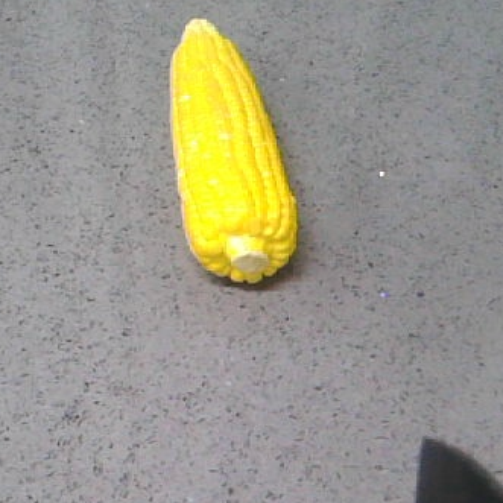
How wide is the corn at (233, 186), for grasping purposes? In cm, please. Just the number. Answer: 4.8
Depth to the corn at (233, 186), please. In cm, please. Just the number. Answer: 32.1
